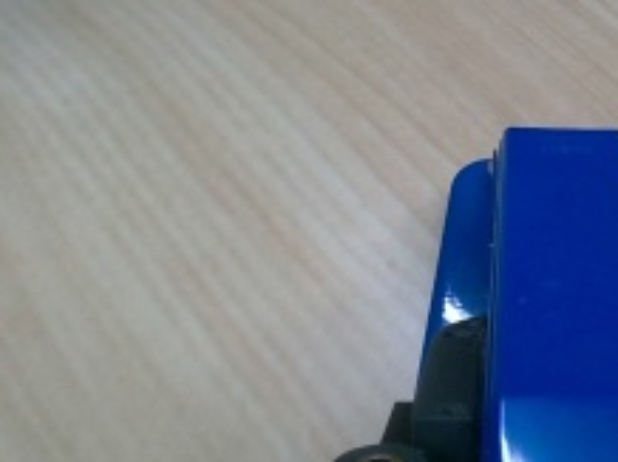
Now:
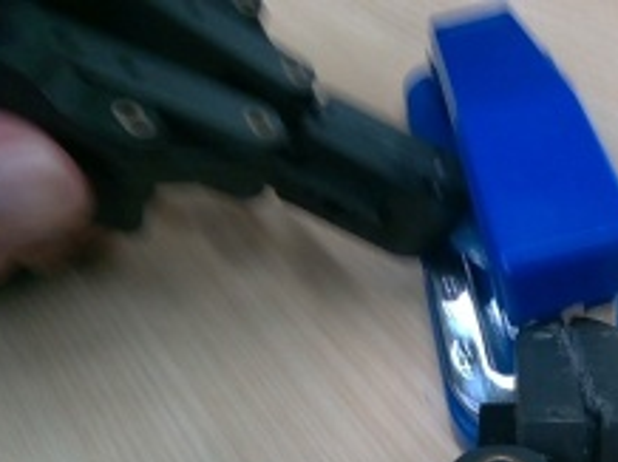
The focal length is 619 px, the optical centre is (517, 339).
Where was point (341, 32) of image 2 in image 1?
[140, 352]
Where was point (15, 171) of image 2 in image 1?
out of view
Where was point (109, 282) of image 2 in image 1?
out of view
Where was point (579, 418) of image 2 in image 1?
on the gripper
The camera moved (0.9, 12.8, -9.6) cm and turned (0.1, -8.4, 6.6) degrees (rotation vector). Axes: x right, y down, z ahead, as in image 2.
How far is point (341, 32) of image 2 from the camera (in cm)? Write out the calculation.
In image 1: (140, 352)
Lens distortion: small
With the camera's turn undone = (140, 352) rotated by (-0.1, 8.4, -6.6) degrees = (258, 387)
Parallax in y = 387 - 32 = 355 px
Pixels from centre = 387 - 339 = 48 px
Depth = (focal length × move down - pixels from centre × move ahead) / parallax = (619 × 12.8 - 48 × (-9.6)) / 355 = (7923.2 - (-460.8)) / 355 = 8384 / 355 = 23.6 cm
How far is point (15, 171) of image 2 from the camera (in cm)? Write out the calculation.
In image 1: out of view, so can't triangulate
Depth by eye ≈ 10.6 cm
